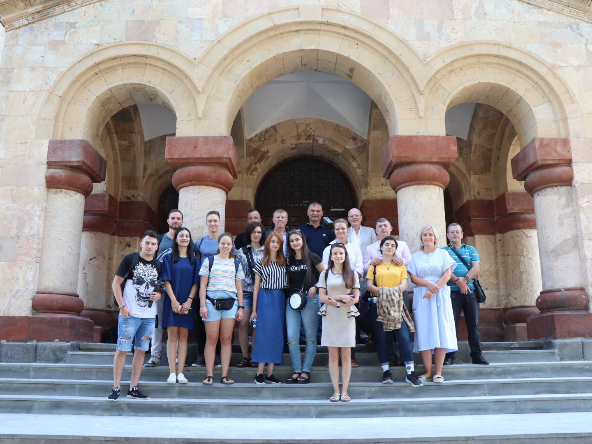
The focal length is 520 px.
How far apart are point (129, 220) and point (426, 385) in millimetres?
6889

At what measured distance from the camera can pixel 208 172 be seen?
23.0 feet

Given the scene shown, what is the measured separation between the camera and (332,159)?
37.1 feet

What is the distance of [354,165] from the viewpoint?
422 inches

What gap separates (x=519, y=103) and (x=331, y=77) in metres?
3.73

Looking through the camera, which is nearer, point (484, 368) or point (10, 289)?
point (484, 368)

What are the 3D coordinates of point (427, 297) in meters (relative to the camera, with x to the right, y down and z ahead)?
(1.37, 0.79, 5.44)

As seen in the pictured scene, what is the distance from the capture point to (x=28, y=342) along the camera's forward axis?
644cm

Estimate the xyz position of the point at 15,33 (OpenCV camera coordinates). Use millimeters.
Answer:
(-4076, -2736, 7600)

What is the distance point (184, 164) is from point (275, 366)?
121 inches

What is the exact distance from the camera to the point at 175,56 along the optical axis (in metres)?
7.32

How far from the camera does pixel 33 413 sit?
4.79 metres

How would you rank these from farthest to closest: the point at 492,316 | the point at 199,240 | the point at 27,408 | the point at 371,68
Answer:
the point at 492,316, the point at 371,68, the point at 199,240, the point at 27,408

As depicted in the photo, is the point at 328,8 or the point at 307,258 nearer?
the point at 307,258

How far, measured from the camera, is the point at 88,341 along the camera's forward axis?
22.5 ft

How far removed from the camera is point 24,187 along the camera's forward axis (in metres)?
6.98

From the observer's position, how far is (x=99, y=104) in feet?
24.7

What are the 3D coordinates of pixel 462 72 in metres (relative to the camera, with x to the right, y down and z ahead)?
(2.35, -2.11, 7.35)

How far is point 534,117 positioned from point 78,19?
6653mm

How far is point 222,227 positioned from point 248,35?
281cm

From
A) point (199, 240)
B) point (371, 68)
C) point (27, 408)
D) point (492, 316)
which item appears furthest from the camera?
point (492, 316)

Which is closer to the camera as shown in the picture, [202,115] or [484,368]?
[484,368]

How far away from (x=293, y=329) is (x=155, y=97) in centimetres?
426
